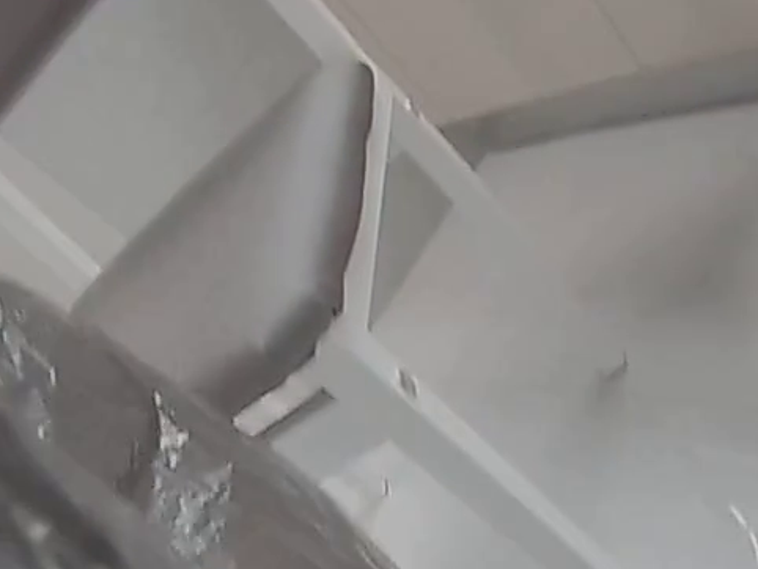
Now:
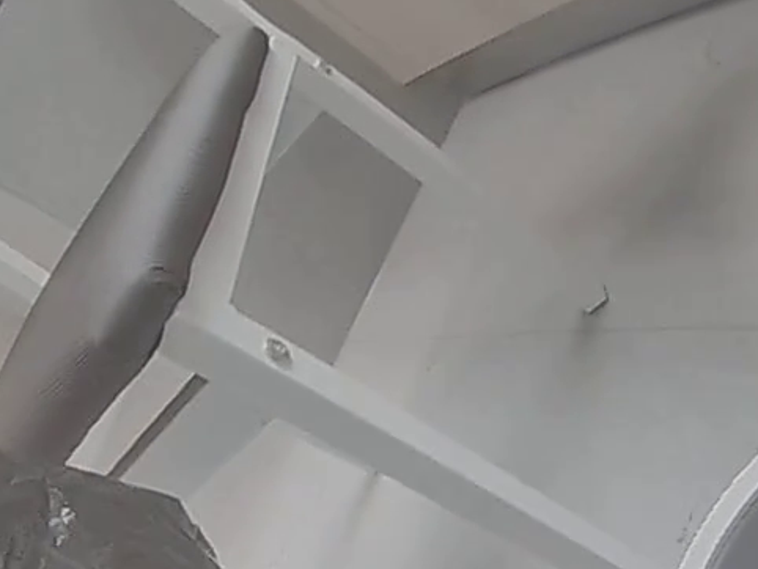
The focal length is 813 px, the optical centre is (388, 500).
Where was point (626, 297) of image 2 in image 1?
[644, 366]
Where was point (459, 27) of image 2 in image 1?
[504, 83]
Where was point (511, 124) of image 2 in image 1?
[537, 183]
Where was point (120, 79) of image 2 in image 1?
[171, 78]
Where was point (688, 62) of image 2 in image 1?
[720, 152]
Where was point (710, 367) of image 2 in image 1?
[723, 442]
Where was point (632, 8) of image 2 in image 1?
[671, 92]
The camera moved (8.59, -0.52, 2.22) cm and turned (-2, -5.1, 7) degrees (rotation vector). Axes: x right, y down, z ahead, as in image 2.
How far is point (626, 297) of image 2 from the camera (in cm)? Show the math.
Same point in image 1: (644, 366)
Lens distortion: too large to triangulate
Depth by eye ≈ 77.0 cm
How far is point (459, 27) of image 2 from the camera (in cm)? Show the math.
Same point in image 1: (504, 83)
Lens distortion: too large to triangulate
Depth by eye ≈ 100.4 cm
